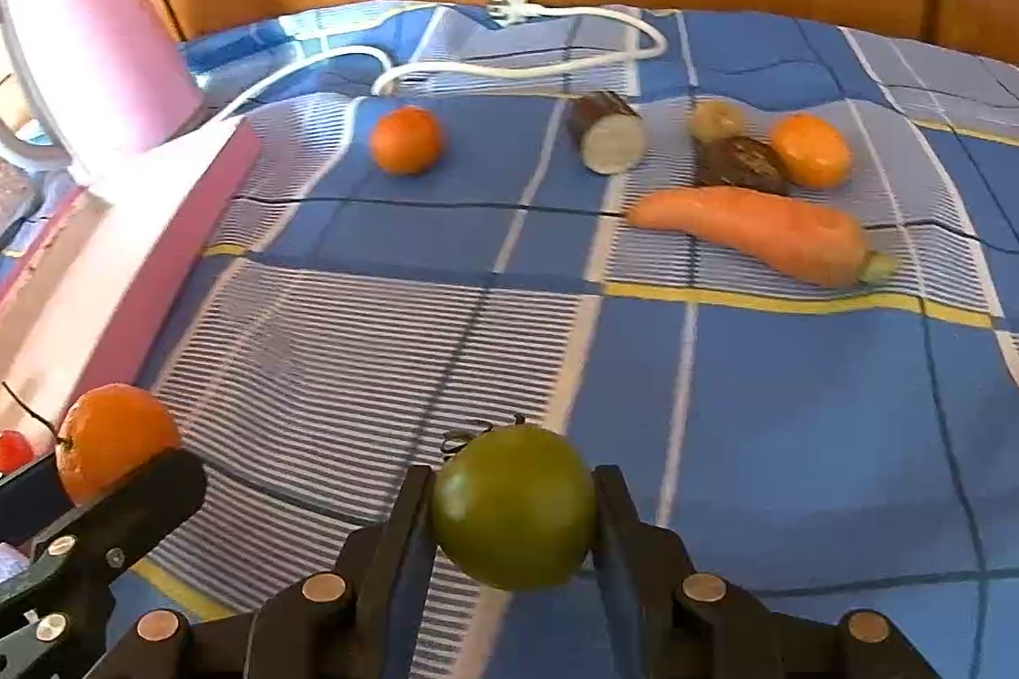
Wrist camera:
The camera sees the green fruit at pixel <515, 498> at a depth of 9.8 cm.
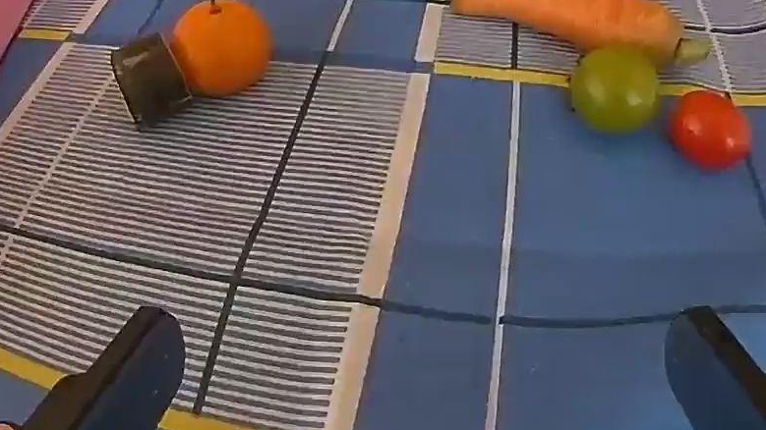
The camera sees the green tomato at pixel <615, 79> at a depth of 20.3 cm.
